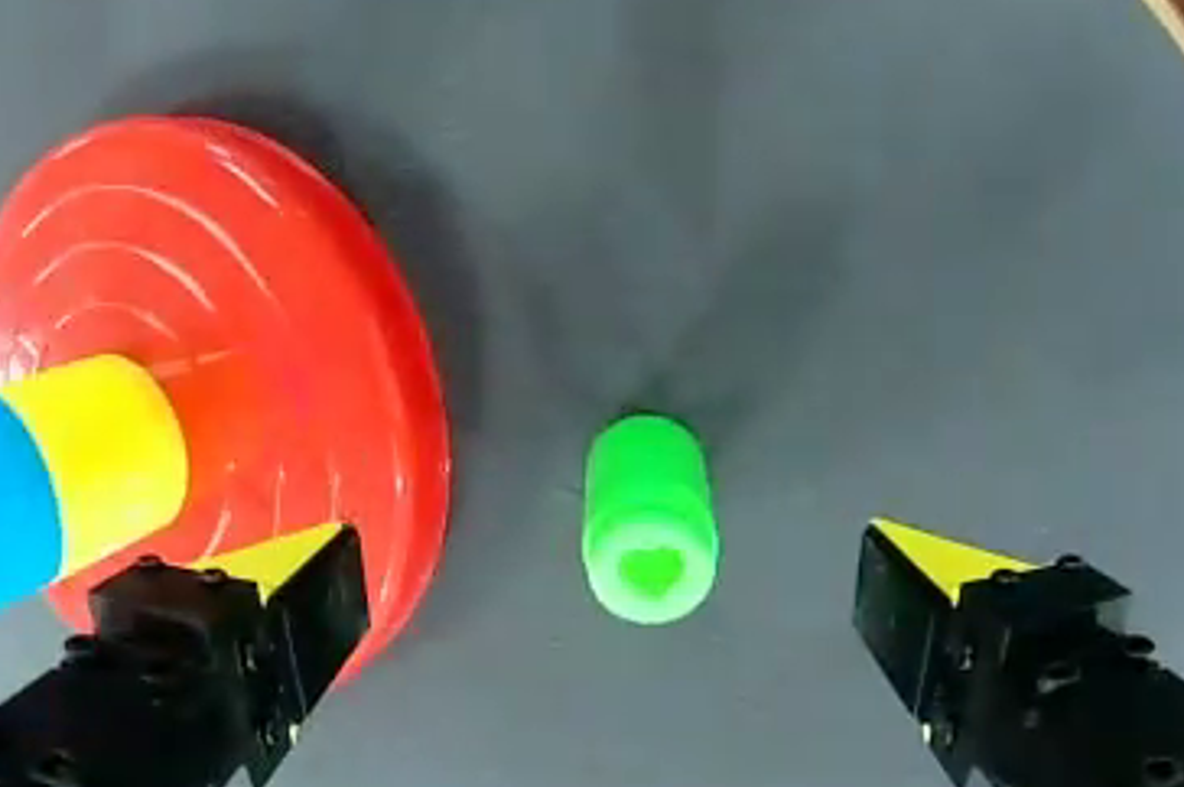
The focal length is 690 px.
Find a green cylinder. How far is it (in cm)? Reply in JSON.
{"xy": [648, 541], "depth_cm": 11.5}
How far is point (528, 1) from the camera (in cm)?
15.6
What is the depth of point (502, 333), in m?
0.164
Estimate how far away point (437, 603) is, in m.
0.170
